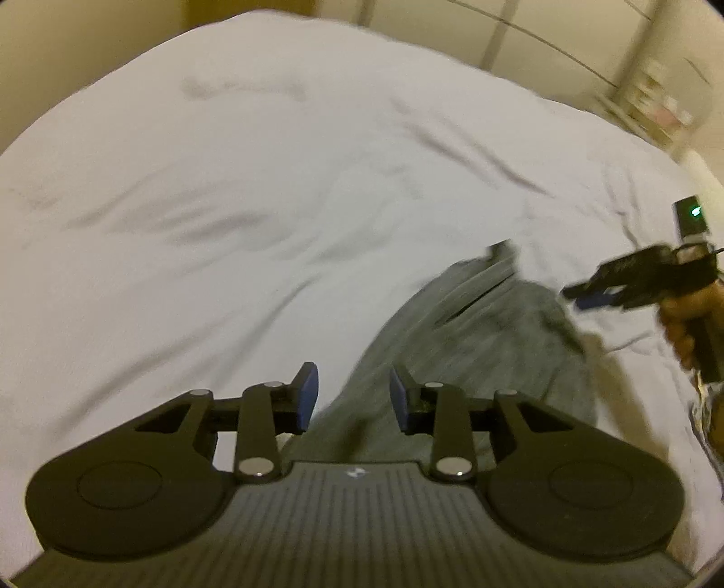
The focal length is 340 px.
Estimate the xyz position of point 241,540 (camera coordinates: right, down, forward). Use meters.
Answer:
(-0.019, 0.039, 0.041)

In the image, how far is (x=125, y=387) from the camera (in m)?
0.20

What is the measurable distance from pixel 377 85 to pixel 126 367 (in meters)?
0.55

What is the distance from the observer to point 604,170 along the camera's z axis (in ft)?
1.93

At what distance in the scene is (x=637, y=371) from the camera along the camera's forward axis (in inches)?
12.16

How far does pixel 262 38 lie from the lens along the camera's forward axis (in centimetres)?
54.9

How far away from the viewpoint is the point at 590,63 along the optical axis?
139.4 centimetres

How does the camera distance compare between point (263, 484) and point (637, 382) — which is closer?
point (263, 484)

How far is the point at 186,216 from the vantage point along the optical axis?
288mm

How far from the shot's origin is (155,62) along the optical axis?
44.0cm

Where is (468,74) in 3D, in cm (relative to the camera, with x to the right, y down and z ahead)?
(26.7, -53.5, 66.5)

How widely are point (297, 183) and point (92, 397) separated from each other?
0.28 meters

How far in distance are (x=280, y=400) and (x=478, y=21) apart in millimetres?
2275

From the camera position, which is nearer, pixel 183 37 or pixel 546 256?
pixel 546 256

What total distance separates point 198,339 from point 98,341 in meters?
0.09

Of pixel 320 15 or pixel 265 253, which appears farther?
pixel 320 15

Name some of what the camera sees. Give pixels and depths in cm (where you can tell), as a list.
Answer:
- white bedcover (226, 180): 32.2 cm
- grey knitted garment (475, 343)

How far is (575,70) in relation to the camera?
1478mm
